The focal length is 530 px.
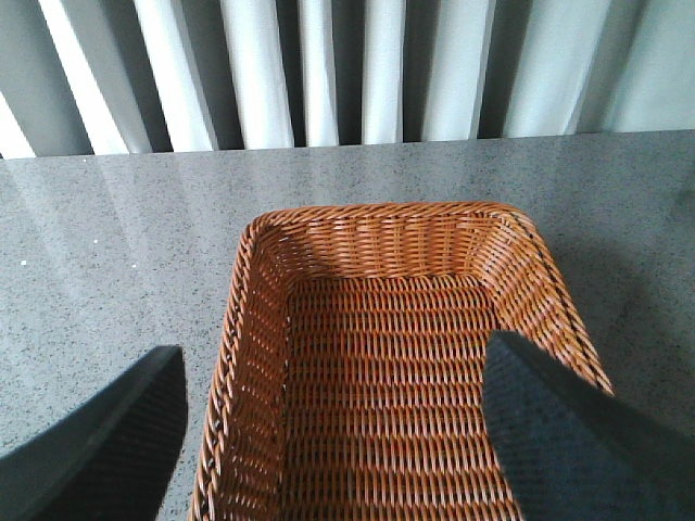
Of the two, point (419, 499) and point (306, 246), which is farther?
point (306, 246)

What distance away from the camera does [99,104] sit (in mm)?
616

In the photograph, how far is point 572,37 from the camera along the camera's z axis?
0.60 metres

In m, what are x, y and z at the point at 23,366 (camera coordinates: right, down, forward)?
(-0.260, 0.104, 0.431)

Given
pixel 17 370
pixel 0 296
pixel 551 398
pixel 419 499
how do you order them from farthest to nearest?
pixel 0 296 → pixel 17 370 → pixel 419 499 → pixel 551 398

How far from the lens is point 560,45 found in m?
0.60

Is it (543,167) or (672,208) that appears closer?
(672,208)

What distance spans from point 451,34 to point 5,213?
524 millimetres

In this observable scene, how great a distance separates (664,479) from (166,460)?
0.08 meters

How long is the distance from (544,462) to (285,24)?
0.58 meters

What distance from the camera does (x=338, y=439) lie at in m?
0.36

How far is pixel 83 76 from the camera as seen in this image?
593 mm

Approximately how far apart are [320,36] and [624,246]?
14.97 inches

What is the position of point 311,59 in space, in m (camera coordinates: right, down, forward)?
(-0.042, -0.200, 0.601)

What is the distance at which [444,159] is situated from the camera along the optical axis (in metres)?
0.65

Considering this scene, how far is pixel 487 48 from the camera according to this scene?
59.5cm

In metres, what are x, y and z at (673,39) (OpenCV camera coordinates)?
(0.371, -0.224, 0.610)

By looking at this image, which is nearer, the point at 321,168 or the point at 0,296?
the point at 0,296

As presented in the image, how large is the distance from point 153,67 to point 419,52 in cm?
30.3

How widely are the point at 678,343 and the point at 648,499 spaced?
1.433 ft

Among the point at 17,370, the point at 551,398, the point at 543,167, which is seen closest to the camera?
the point at 551,398

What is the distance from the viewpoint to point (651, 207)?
0.57 m

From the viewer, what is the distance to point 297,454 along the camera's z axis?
0.36 meters
